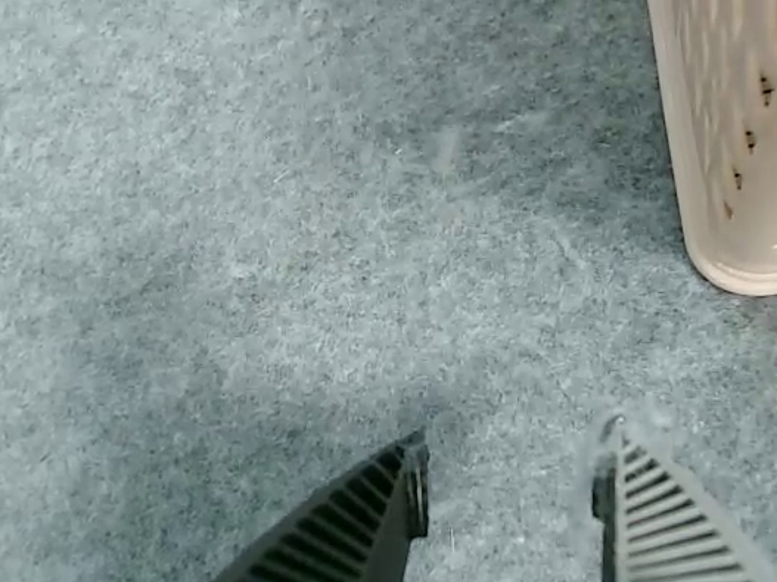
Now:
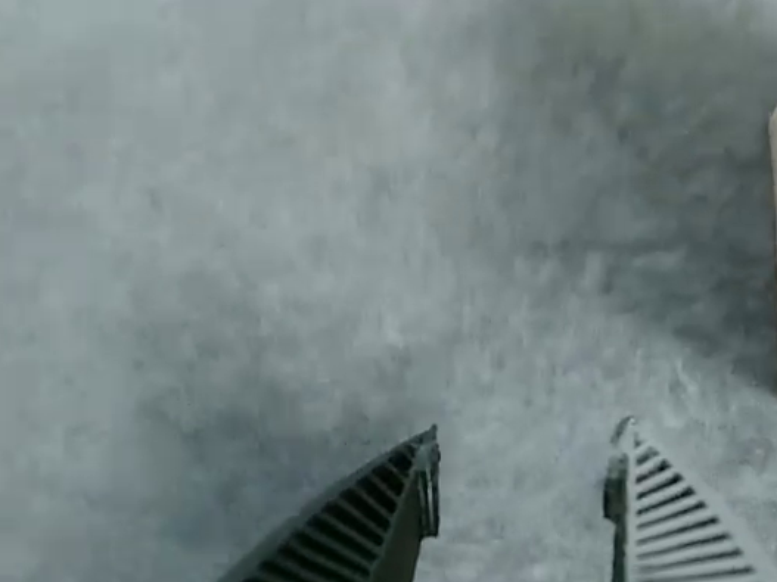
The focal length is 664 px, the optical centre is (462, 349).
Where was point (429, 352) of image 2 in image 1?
[280, 284]
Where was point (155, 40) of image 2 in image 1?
out of view
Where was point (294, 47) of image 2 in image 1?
out of view
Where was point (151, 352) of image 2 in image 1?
out of view
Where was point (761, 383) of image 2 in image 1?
[660, 245]
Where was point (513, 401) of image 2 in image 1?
[385, 322]
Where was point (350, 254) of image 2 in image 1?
[168, 184]
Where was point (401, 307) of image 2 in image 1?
[239, 236]
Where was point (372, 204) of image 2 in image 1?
[184, 118]
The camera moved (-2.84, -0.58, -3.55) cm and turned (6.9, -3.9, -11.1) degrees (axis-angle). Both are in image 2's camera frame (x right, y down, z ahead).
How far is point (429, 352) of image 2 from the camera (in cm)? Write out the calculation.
Same point in image 1: (280, 284)
Lens distortion: small
With the camera's turn undone = (280, 284) rotated by (-6.9, 3.9, 11.1) degrees = (337, 335)
Disparity in x = 337 - 429 = -92 px
Pixels from centre = 337 - 462 = -125 px
Depth = (focal length * move right - pixels from centre * move ahead) / disparity = (664 * (-2.84) - (-125) * (-3.55)) / (-92) = (-1885.76 - 443.75) / (-92) = -2329.51 / (-92) = 25.3 cm
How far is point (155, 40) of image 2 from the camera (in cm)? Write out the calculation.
Same point in image 1: out of view, so can't triangulate
Depth by eye ≈ 36.8 cm
